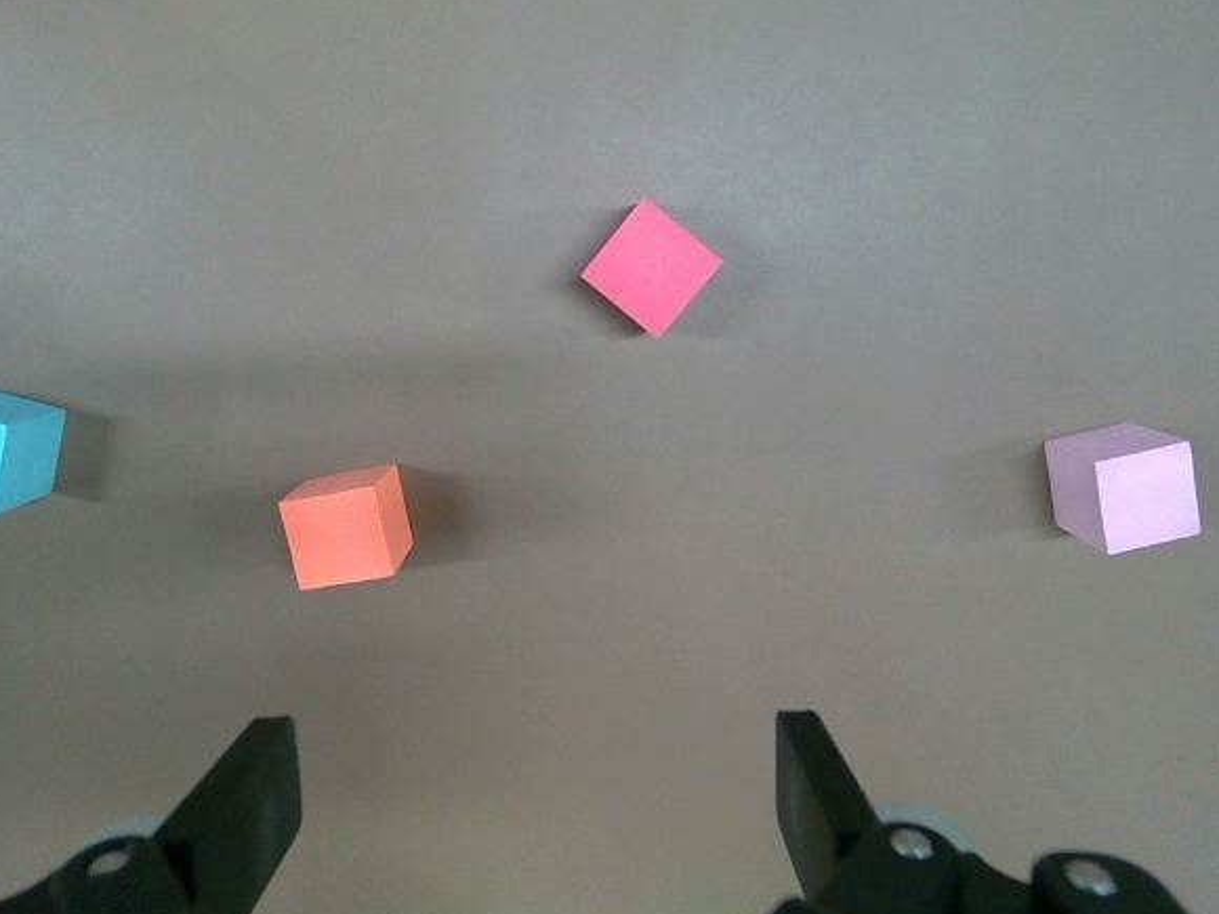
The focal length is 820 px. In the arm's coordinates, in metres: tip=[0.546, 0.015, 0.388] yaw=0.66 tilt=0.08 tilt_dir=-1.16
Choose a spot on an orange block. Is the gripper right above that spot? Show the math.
Orange block: pixel (347, 528)
Spot straight below the gripper: (583, 405)
Error right in the picture ≈ -0.144 m
Error up in the picture ≈ -0.065 m
Picture right, in the arm's axes = (cos(yaw), sin(yaw)) = (cos(0.66), sin(0.66)) = (0.790, 0.613)
Picture up, in the arm's axes = (-sin(yaw), cos(yaw)) = (-0.613, 0.790)
Move = error right × picture right + error up × picture up = -0.144 × (0.790, 0.613) + (-0.065) × (-0.613, 0.790) = (-0.074, -0.140) m
Target = tip + move = (0.546, 0.015) + (-0.074, -0.140) = (0.472, -0.125) m
Distance to move = √((-0.074)² + (-0.140)²) = 0.158 m
Lined up (within 0.02 m)? 0.158 ≥ 0.02, so no
